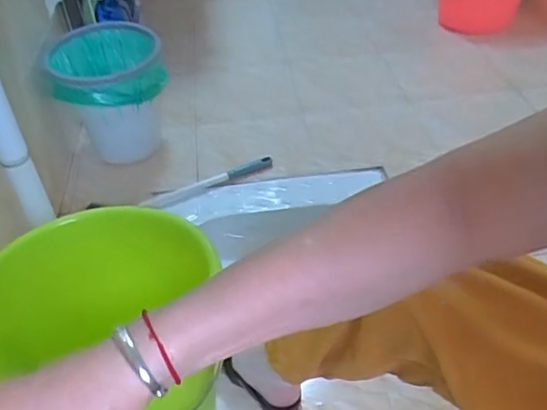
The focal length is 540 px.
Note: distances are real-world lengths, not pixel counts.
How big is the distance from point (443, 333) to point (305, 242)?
196mm

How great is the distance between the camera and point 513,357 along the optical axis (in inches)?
17.12

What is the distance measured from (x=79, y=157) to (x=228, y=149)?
0.37 metres

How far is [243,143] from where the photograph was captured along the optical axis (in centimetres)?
144.2

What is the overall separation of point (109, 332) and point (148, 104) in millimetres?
607

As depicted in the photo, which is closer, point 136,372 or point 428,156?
point 136,372

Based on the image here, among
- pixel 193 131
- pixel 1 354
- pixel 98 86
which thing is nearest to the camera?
pixel 1 354

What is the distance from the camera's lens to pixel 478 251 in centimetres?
33.4

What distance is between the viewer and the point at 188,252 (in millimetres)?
779

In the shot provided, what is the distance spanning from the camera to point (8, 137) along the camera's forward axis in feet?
2.83

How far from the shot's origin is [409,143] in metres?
1.43

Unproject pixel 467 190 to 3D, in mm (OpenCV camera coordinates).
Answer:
(118, -9, 332)

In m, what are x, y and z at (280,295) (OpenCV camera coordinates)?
(0.004, 0.053, 0.314)

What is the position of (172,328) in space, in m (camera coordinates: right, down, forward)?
(-0.056, 0.068, 0.296)

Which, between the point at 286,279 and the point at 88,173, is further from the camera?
the point at 88,173

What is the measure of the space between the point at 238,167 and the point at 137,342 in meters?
1.03

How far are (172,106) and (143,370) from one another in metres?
1.20

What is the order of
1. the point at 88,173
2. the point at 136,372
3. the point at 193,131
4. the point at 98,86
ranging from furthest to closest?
the point at 193,131, the point at 88,173, the point at 98,86, the point at 136,372

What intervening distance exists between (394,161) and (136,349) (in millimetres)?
1212

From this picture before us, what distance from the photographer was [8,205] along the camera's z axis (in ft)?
3.00

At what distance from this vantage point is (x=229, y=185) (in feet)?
4.19

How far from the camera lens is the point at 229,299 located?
0.31 meters

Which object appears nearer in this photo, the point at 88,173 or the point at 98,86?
the point at 98,86
